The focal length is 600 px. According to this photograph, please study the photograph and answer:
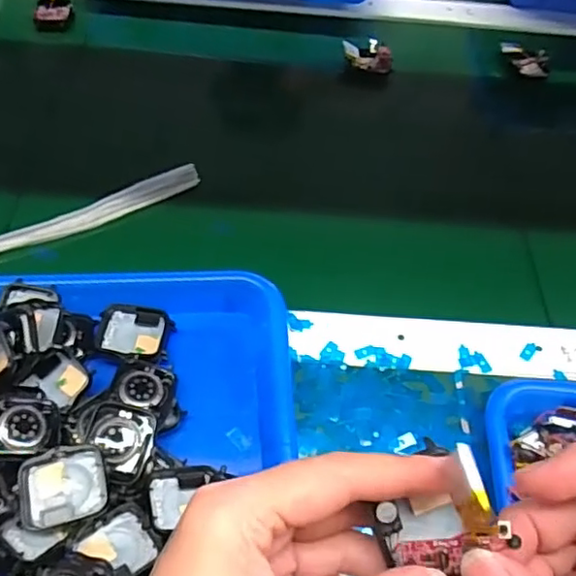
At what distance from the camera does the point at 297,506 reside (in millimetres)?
189

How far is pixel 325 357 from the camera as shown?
409mm

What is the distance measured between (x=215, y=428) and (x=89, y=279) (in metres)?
0.129

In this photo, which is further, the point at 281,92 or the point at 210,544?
the point at 281,92

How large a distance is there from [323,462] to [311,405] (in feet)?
0.633

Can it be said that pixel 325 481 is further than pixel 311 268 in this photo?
No

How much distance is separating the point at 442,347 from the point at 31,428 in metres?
0.268

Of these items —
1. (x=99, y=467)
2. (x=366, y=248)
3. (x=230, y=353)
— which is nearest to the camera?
(x=99, y=467)

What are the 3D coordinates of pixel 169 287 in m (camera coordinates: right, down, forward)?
(-0.083, 0.000, 0.418)

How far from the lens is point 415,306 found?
0.571 m

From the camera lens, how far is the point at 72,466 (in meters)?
0.318

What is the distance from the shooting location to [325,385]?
0.398m

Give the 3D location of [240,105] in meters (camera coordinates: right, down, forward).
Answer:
(-0.084, -0.328, 1.075)

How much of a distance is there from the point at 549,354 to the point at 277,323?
0.642 ft

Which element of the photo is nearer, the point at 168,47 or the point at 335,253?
the point at 335,253

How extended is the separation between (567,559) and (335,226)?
396 millimetres

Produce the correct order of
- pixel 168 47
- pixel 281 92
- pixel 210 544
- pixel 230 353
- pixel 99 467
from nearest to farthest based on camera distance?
pixel 210 544, pixel 99 467, pixel 230 353, pixel 168 47, pixel 281 92

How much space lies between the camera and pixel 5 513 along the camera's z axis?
293mm

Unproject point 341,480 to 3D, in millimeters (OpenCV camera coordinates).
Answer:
(17, 62, 194)

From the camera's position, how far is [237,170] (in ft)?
3.704

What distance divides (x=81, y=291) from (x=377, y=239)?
11.02 inches

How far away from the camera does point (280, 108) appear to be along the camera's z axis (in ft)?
3.560

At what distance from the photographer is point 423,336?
1.397 ft
